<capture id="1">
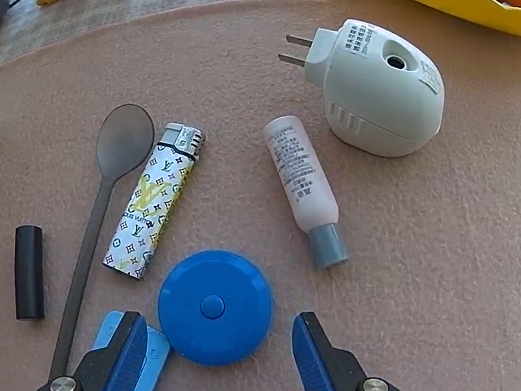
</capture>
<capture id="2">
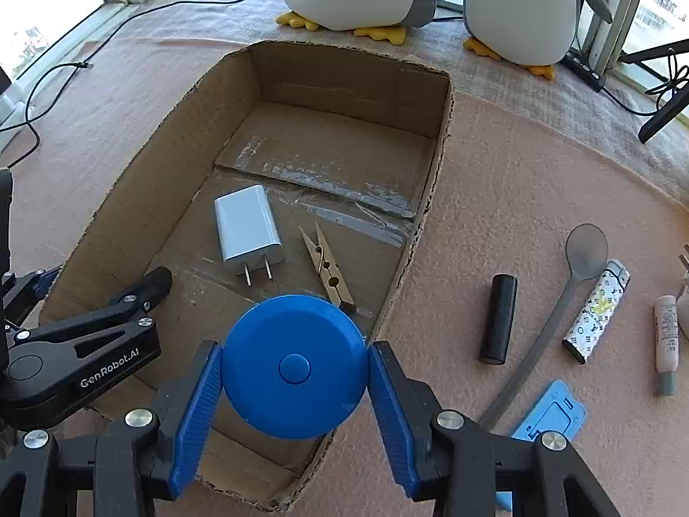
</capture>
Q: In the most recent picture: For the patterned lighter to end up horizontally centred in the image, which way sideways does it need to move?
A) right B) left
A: B)
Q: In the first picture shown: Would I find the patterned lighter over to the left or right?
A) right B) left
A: B)
